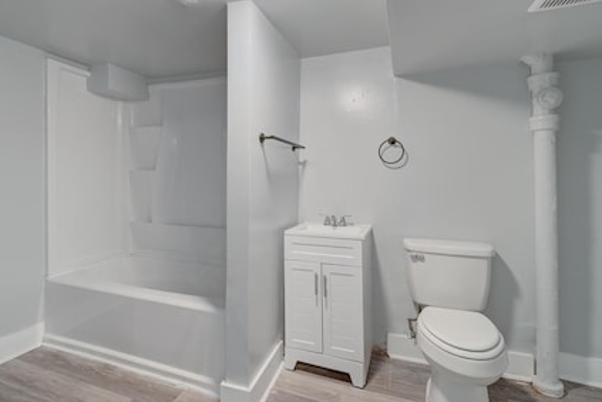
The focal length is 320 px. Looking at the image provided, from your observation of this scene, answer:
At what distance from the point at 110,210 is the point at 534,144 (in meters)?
3.31

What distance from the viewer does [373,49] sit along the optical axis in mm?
2278

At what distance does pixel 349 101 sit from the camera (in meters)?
2.36

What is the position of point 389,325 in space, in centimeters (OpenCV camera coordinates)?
(59, 85, 240)

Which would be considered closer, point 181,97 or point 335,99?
point 335,99

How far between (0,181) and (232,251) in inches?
67.6

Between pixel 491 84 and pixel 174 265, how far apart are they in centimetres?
281

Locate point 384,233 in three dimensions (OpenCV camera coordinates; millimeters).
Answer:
(568, 209, 2372)

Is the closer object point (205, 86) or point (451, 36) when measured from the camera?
point (451, 36)

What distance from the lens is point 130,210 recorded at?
3.03 metres

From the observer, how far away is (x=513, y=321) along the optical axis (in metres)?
2.24

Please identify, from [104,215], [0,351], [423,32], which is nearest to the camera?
[423,32]

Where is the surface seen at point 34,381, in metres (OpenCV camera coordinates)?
(-1.60, 1.07, 1.82)

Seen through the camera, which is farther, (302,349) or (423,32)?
(302,349)

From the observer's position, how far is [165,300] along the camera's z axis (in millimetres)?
1909

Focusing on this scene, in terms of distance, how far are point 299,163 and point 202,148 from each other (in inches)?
39.6

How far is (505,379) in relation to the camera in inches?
87.1

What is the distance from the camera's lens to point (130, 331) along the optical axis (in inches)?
78.2

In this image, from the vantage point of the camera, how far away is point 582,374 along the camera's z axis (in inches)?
85.7

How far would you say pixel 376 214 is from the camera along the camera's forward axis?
7.80 feet

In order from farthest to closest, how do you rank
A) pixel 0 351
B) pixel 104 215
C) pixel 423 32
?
pixel 104 215
pixel 0 351
pixel 423 32

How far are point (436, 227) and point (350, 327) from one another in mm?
887

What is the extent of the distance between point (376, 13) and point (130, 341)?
97.5 inches
